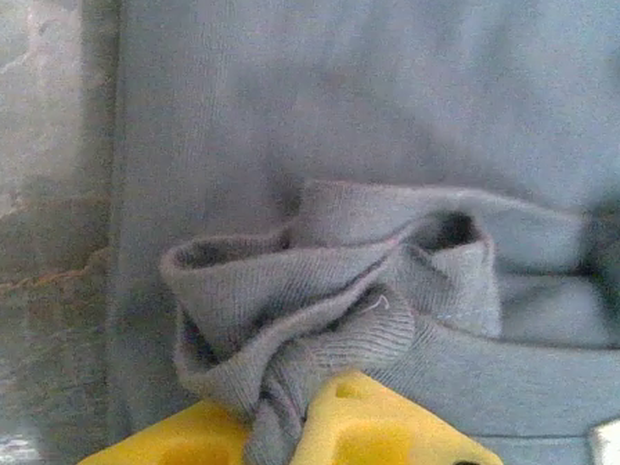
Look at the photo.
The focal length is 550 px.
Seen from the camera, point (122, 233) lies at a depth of 125 mm.
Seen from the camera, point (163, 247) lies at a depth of 131 mm.
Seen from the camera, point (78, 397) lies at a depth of 124 mm.
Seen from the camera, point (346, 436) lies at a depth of 73 mm.
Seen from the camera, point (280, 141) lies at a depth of 149 mm.
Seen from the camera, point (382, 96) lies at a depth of 171 mm.
